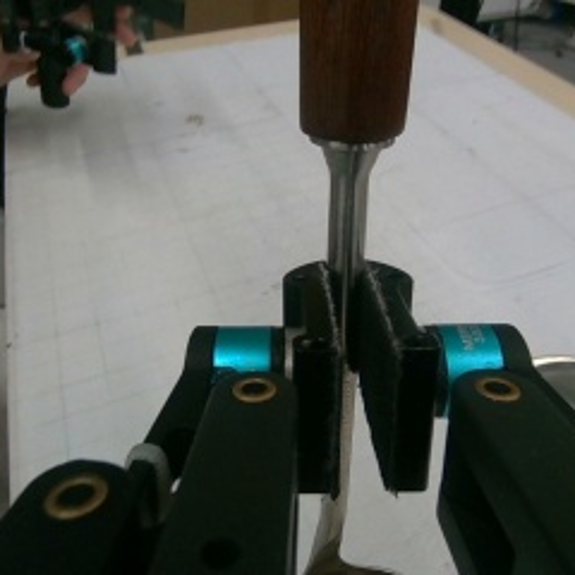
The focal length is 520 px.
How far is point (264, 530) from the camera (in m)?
0.05
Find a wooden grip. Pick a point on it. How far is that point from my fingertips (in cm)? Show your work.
Where the fingertips would meet: pixel (330, 317), depth ≈ 11.2 cm
Wooden grip: pixel (358, 32), depth ≈ 8.2 cm
Ahead = object depth − fingertip depth = 8.2 − 11.2 = -3.0 cm
Right of the fingertips ≈ 0.2 cm
Down from the fingertips ≈ -4.7 cm
Straight-line distance = √(ahead² + right² + down²) = √((-3.0)² + 0.2² + (-4.7)²) = 5.6 cm
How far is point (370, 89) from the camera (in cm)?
8.6
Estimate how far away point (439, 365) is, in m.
0.08
